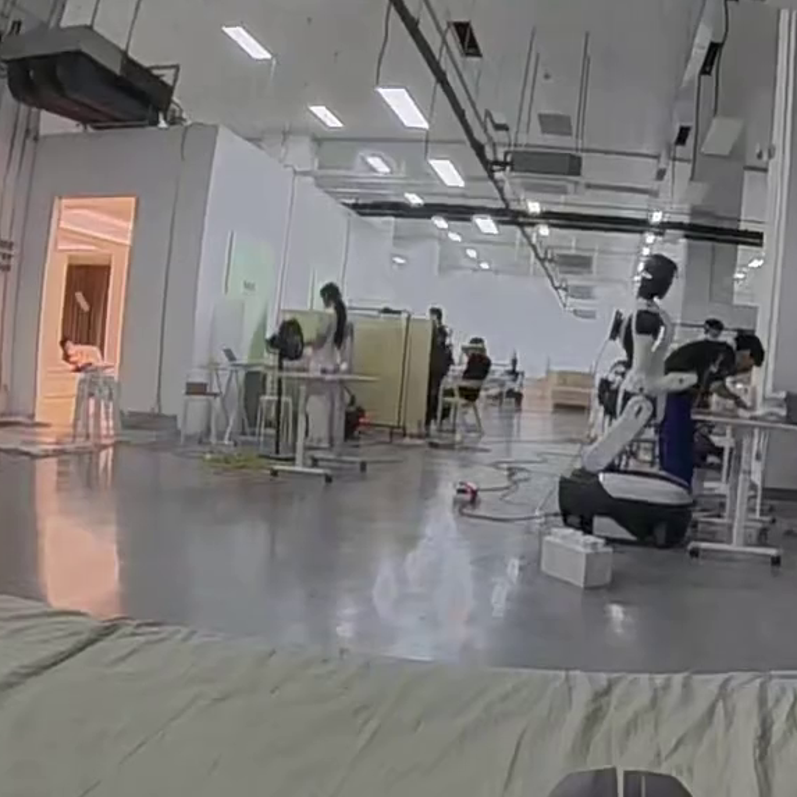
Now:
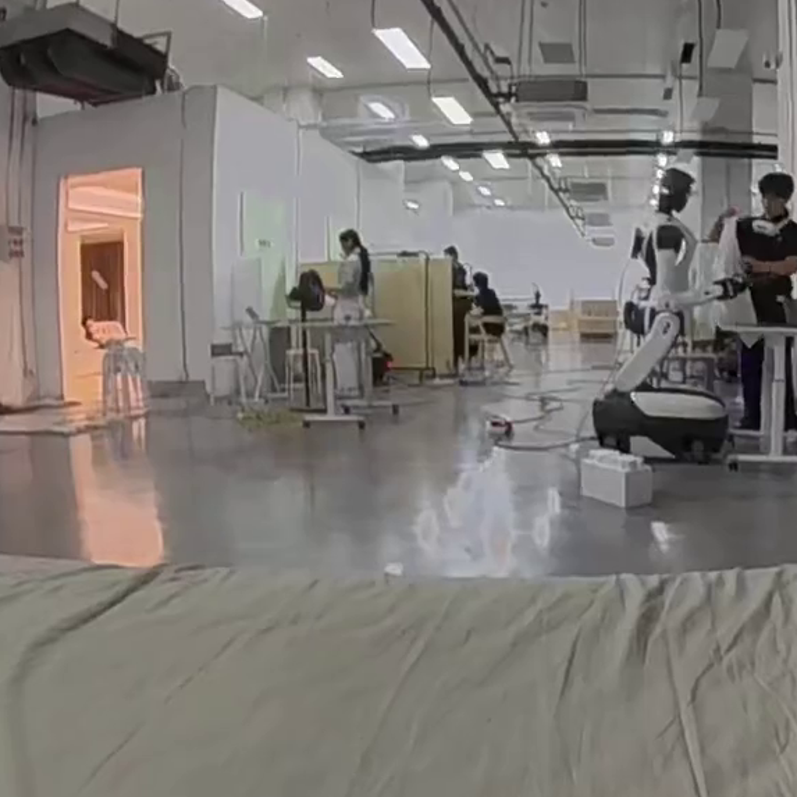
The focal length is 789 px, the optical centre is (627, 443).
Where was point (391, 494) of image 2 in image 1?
[352, 552]
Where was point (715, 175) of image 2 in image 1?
[700, 259]
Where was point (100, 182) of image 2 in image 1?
[94, 206]
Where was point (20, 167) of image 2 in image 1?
[16, 181]
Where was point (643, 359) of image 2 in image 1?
[613, 439]
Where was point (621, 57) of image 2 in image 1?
[617, 135]
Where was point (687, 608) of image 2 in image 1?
[633, 710]
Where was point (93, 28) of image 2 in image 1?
[104, 52]
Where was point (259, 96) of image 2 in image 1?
[258, 138]
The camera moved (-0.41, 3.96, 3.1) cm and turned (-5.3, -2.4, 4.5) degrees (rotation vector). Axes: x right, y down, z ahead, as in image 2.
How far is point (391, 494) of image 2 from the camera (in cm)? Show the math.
Same point in image 1: (352, 552)
Lens distortion: too large to triangulate
Depth ≈ 355.9 cm
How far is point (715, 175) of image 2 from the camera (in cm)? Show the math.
Same point in image 1: (700, 259)
Lens distortion: too large to triangulate
Depth ≈ 705.4 cm
